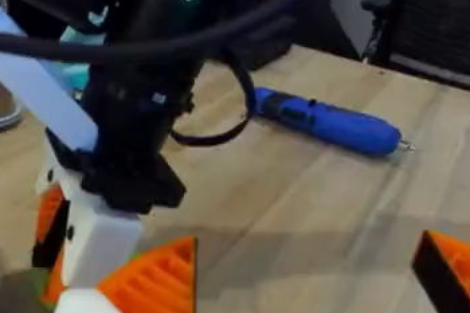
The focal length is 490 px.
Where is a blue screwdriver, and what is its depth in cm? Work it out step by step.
Pixel: (357, 130)
Opposite edges: (322, 138), (331, 104)
Size in pixels = √((331 - 322)² + (138 - 104)²) = 35 px
Actual size ≈ 4.3 cm
Depth = focal length · actual size / size in pixels = 490 · 4.3 / 35 = 60.2 cm
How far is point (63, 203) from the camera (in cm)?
34.4
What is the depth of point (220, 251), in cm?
44.3
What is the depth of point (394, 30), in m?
1.63
